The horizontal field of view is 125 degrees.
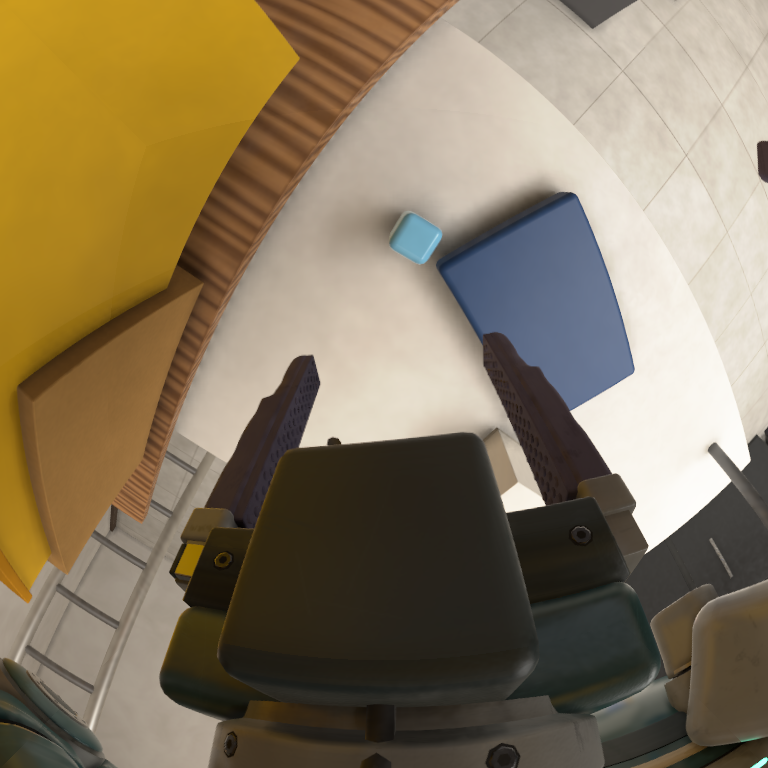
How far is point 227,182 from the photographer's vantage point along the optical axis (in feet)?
1.129

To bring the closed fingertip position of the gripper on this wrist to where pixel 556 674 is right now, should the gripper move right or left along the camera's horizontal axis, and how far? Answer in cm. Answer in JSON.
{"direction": "right", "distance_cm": 1.6}

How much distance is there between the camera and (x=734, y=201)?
1006 mm

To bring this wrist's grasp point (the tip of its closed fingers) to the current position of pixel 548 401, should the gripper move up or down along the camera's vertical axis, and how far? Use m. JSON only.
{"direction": "down", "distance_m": 0.018}

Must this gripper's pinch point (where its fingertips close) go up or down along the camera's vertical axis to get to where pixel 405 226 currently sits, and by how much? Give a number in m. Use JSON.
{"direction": "up", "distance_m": 0.162}

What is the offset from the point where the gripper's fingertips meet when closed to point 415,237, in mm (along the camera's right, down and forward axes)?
(28, -150, 198)

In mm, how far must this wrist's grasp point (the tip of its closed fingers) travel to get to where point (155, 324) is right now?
294

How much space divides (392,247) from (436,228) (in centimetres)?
5.4

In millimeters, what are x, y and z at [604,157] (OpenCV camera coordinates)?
(917, -942, 1047)

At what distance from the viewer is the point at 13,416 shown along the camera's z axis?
15.1cm

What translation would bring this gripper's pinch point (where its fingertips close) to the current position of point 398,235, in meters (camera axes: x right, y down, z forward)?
(0.009, -0.153, 0.199)

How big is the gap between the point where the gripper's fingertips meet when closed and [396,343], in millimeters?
365

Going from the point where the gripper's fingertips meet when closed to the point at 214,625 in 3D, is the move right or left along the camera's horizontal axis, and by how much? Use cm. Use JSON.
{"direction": "left", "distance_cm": 3.6}

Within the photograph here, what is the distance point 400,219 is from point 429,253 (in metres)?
0.059

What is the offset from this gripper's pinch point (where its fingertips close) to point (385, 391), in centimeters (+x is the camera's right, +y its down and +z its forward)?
(-0.5, 2.4, 40.4)

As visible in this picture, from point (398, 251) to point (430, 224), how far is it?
4.8 centimetres

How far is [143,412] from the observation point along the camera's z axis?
43.2 cm

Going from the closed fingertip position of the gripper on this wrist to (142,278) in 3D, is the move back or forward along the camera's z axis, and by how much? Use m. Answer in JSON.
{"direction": "forward", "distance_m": 0.097}

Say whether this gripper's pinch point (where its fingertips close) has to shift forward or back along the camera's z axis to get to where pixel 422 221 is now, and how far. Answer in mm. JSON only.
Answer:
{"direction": "forward", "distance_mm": 191}

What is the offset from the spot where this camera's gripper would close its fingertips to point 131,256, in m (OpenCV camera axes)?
(-0.215, -0.093, 0.056)
